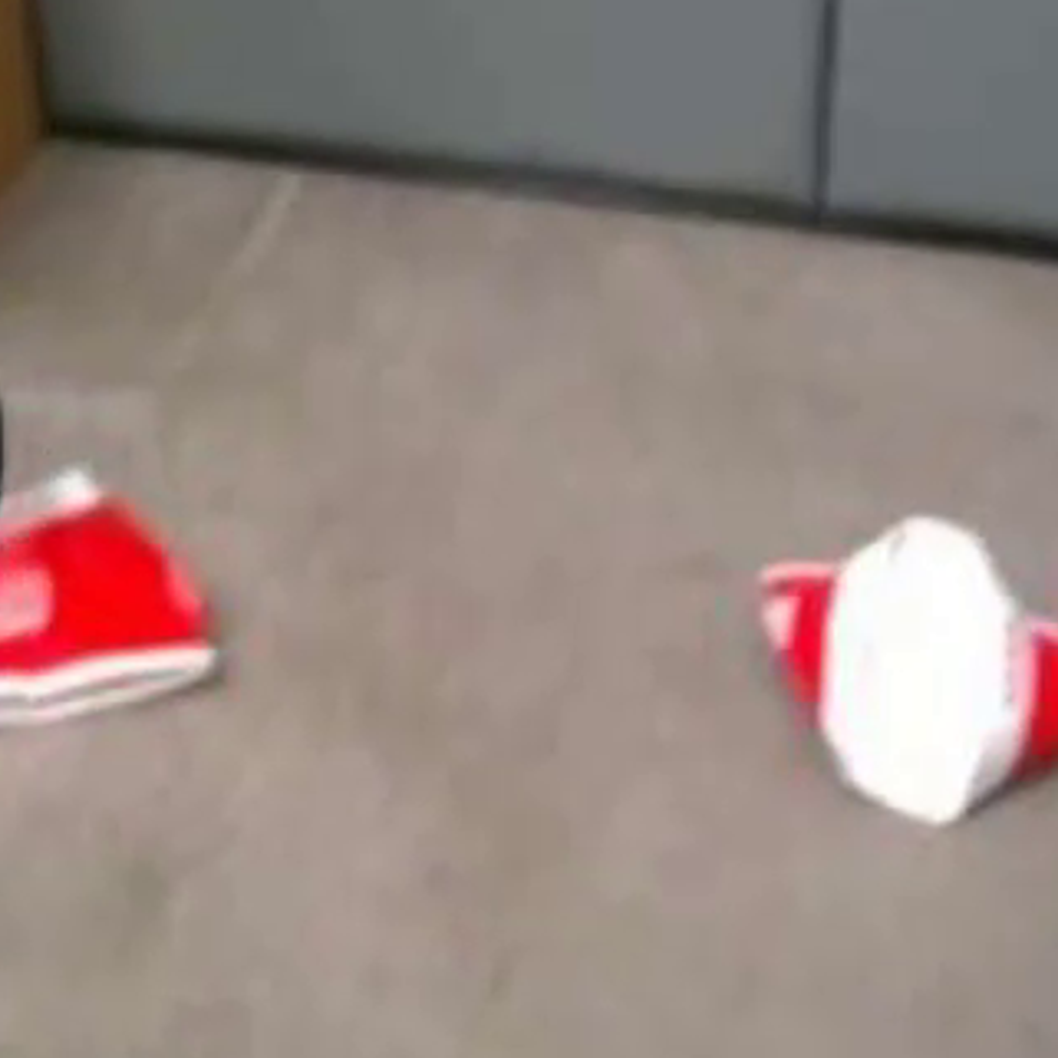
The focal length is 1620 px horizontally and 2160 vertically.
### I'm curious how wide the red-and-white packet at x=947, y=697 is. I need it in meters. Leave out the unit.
0.093

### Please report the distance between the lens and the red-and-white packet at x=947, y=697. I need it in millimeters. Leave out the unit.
687

